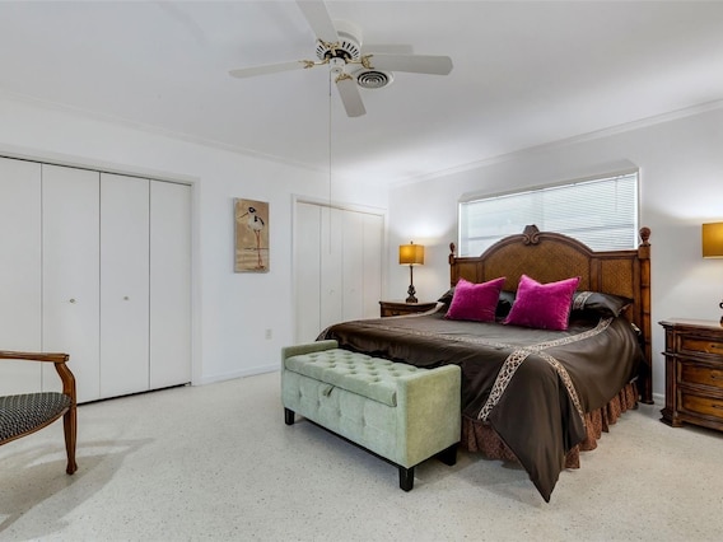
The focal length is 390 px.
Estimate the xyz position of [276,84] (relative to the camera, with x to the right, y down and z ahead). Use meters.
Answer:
(-0.60, -1.32, 2.73)

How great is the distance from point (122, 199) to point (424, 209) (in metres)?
3.47

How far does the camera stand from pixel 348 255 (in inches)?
210

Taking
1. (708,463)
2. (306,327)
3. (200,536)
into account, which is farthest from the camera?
(306,327)

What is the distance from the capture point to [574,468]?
214 cm

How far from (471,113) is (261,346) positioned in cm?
321

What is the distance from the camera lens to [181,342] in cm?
390

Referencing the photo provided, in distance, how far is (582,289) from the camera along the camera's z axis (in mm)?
3587

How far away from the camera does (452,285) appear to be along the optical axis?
470 cm

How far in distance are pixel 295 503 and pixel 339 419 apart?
21.6 inches

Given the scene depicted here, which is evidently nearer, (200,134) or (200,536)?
(200,536)

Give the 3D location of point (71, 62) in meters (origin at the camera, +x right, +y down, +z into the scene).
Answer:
(-1.84, -1.33, 2.48)

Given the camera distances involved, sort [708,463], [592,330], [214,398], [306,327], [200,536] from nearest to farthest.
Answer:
1. [200,536]
2. [708,463]
3. [592,330]
4. [214,398]
5. [306,327]

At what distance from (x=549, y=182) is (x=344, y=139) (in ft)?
7.04

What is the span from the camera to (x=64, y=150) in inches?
126

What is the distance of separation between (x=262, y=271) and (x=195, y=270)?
0.71 metres

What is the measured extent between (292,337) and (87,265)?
2166mm

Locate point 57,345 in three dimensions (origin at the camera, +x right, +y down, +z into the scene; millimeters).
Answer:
(-2526, 621, 3242)

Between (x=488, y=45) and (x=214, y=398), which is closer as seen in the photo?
(x=488, y=45)

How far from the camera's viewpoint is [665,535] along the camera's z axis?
1.61 m

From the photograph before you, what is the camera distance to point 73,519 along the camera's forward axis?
5.81 ft

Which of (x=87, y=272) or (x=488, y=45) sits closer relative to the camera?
(x=488, y=45)

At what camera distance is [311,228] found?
4943 millimetres
